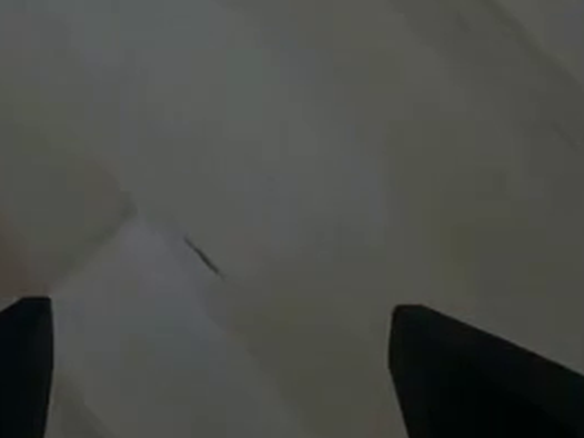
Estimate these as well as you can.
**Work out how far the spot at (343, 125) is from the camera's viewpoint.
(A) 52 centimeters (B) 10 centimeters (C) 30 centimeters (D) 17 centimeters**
(D) 17 centimeters

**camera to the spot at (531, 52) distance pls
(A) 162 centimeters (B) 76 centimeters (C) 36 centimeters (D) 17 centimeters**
(D) 17 centimeters

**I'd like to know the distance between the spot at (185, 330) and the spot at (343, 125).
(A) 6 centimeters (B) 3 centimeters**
(A) 6 centimeters

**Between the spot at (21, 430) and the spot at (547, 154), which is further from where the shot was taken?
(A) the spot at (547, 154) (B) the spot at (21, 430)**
(A) the spot at (547, 154)

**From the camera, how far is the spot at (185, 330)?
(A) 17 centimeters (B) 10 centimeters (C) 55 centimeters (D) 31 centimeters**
(A) 17 centimeters

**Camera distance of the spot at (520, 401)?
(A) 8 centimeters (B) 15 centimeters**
(A) 8 centimeters

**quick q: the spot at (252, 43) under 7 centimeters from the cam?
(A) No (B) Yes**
(A) No

